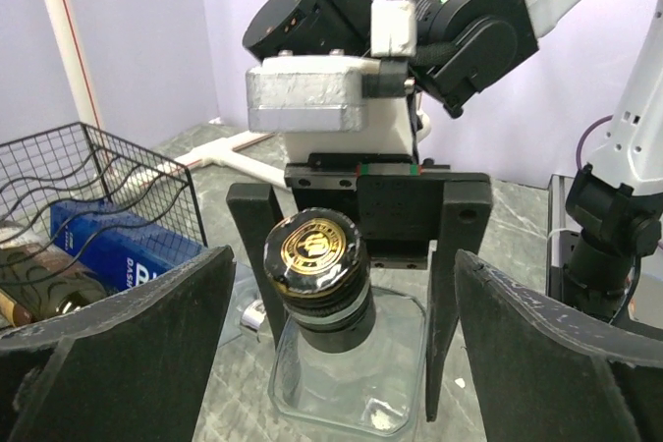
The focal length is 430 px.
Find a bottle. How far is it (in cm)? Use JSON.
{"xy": [316, 393], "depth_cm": 17.4}
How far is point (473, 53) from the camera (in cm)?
24.2
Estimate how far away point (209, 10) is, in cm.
83.8
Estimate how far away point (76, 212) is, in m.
0.470
